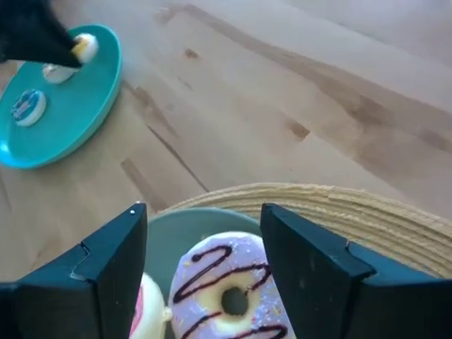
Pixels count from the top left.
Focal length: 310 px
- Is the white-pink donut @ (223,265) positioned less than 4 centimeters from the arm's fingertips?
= No
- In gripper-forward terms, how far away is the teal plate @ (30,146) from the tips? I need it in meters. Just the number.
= 0.254
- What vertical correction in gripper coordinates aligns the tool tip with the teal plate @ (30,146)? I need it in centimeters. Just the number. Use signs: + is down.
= 4.8
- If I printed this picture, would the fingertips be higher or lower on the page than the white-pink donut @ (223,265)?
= Higher
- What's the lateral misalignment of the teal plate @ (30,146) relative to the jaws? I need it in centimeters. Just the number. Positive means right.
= -19.0
